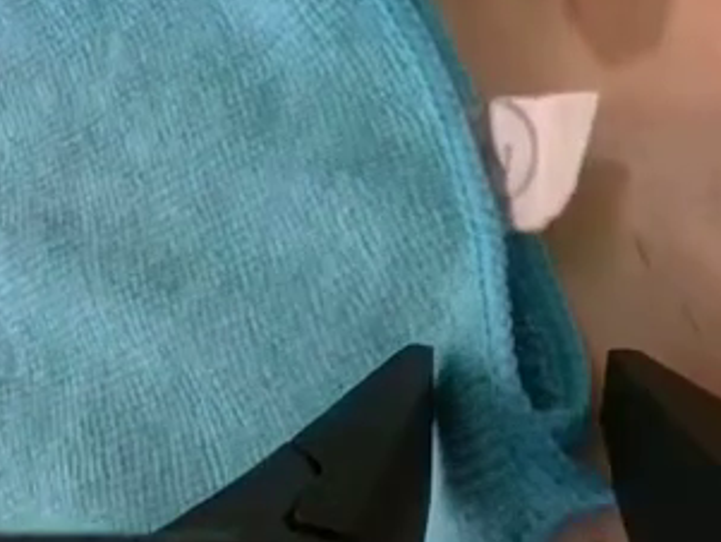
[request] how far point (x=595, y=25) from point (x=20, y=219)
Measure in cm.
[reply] 10.2 centimetres
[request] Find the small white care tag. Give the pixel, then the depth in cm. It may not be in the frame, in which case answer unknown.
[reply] (x=542, y=157), 10.8 centimetres
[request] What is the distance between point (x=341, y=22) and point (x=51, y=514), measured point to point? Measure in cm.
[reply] 9.0 centimetres
